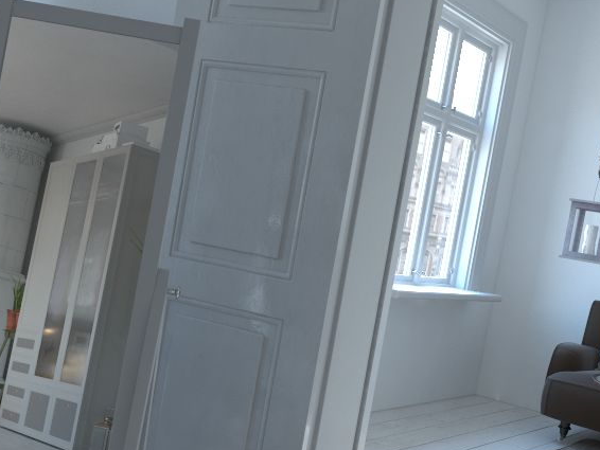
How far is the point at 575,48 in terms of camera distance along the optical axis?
6.49 metres

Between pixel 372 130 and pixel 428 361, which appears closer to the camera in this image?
pixel 372 130

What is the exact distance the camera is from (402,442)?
15.8ft

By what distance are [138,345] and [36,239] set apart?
35 cm

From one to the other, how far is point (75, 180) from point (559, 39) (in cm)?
505

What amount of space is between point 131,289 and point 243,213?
0.64 metres

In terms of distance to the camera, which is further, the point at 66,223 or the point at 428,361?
the point at 428,361

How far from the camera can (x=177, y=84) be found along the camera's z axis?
87.7 inches

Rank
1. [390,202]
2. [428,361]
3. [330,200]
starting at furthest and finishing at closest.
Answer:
[428,361]
[390,202]
[330,200]

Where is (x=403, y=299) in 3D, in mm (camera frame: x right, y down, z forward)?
(607, 437, 5532)

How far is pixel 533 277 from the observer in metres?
6.51

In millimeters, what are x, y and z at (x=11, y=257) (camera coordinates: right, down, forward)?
(-681, 77, 2195)

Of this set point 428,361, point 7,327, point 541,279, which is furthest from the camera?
point 541,279

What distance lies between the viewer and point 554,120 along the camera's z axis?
6522mm

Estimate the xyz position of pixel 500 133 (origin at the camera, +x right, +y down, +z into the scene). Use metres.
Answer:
(1.30, -0.59, 6.16)

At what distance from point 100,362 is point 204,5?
121 centimetres

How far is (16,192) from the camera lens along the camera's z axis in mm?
2206

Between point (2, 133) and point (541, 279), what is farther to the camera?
point (541, 279)

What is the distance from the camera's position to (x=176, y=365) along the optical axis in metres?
2.84

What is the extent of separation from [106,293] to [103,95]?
470mm

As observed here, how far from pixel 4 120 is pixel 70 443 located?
778mm

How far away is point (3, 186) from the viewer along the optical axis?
7.23ft

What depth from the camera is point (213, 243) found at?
2.80 meters
